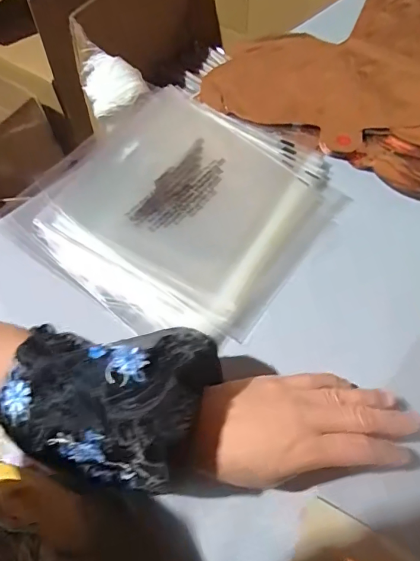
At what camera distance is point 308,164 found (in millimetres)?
454

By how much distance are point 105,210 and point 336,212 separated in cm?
23.3

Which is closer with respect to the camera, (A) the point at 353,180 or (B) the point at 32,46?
(A) the point at 353,180

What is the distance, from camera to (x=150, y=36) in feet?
3.626

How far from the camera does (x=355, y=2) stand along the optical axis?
594 millimetres

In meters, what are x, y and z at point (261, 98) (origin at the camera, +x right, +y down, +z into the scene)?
(0.061, -0.215, 0.509)

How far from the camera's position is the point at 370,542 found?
0.304 m

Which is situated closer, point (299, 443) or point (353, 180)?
point (299, 443)

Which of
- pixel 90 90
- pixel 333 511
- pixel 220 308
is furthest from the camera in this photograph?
pixel 90 90

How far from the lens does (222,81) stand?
0.537 meters

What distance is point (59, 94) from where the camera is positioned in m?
1.051

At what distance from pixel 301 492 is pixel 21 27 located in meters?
1.215

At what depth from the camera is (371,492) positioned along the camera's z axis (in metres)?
0.324

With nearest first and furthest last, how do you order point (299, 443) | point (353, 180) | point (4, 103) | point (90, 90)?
1. point (299, 443)
2. point (353, 180)
3. point (90, 90)
4. point (4, 103)

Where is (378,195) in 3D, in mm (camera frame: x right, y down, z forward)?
(175, -88, 448)

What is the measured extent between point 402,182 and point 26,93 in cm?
96.9

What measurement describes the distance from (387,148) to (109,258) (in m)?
0.317

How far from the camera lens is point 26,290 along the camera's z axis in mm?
411

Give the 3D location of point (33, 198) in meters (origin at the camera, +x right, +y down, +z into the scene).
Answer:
(-0.186, -0.086, 0.453)

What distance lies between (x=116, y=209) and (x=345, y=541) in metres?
0.341

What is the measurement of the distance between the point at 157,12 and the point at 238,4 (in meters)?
0.201

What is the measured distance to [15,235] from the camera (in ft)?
1.429
